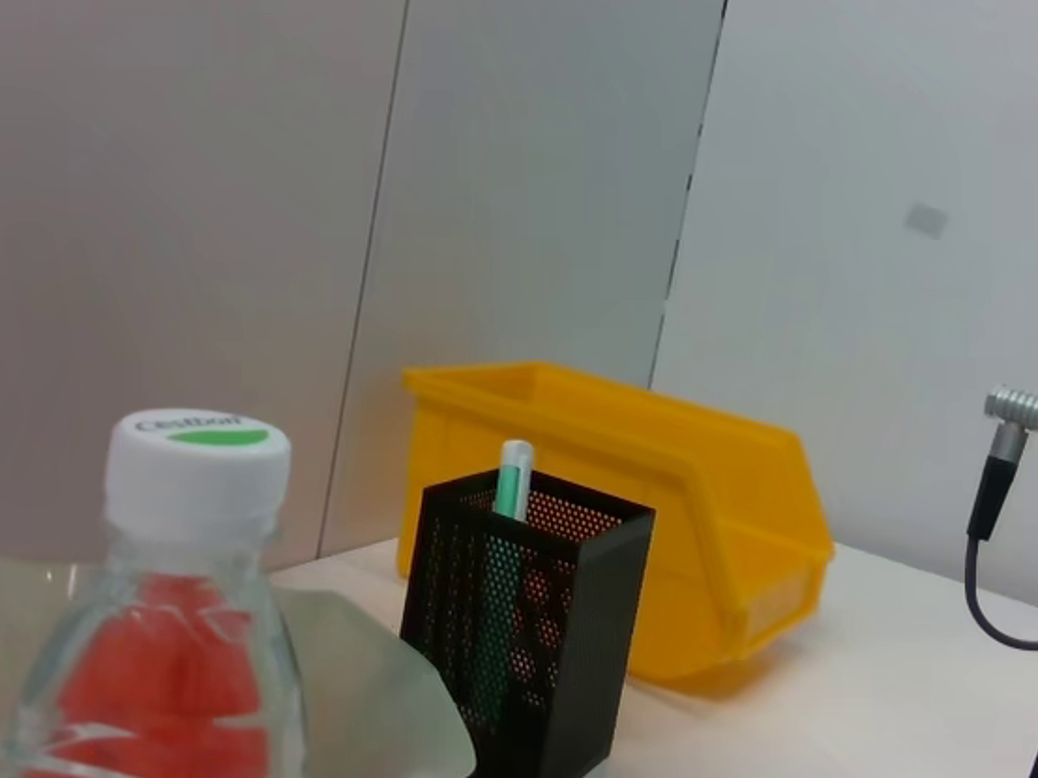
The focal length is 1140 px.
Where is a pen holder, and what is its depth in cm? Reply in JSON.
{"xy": [527, 642], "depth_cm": 43.0}
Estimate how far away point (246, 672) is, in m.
0.217
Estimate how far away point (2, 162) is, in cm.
44.4
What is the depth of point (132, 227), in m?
0.502
